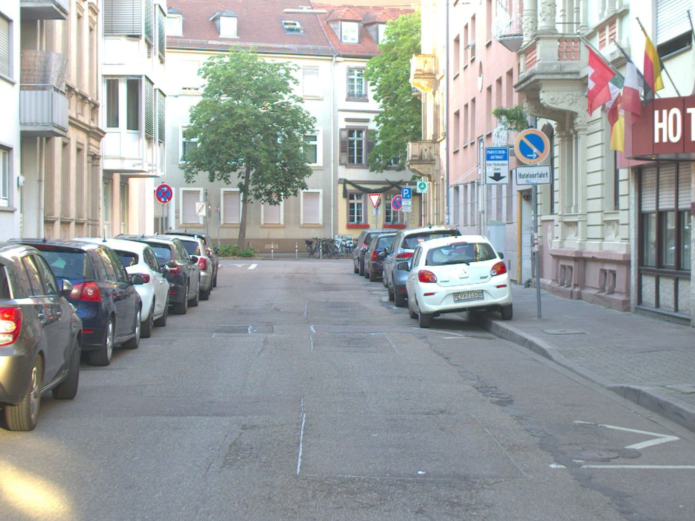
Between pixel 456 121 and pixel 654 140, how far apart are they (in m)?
43.3

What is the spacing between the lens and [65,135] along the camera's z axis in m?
36.8

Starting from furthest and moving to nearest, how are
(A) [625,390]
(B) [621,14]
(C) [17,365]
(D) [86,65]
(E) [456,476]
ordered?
1. (D) [86,65]
2. (B) [621,14]
3. (A) [625,390]
4. (C) [17,365]
5. (E) [456,476]

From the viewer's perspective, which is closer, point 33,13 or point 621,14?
point 621,14

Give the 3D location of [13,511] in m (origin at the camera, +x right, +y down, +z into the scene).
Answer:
(-1.86, 1.39, 8.35)

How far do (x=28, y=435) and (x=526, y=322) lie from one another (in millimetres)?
13875

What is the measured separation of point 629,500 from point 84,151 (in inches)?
1252

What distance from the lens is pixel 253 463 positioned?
10.1 m

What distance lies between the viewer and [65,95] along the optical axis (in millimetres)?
32701

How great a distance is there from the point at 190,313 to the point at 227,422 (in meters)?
16.2

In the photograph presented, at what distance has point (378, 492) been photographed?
912cm

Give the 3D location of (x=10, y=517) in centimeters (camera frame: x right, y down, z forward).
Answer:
(-183, 138, 811)

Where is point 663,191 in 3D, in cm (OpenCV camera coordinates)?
(537, -117, 2560)

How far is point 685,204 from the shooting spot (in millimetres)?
24071

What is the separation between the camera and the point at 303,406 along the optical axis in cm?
1359

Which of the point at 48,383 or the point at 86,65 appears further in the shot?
the point at 86,65

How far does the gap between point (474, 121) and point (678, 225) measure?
3167cm

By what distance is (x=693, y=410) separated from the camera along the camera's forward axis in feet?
41.9

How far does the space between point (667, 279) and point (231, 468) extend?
16659 mm

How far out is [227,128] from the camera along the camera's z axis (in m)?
79.4

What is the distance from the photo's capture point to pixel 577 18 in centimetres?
3278

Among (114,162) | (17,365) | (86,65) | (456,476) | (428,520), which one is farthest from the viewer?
(114,162)

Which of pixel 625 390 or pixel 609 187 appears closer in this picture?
pixel 625 390
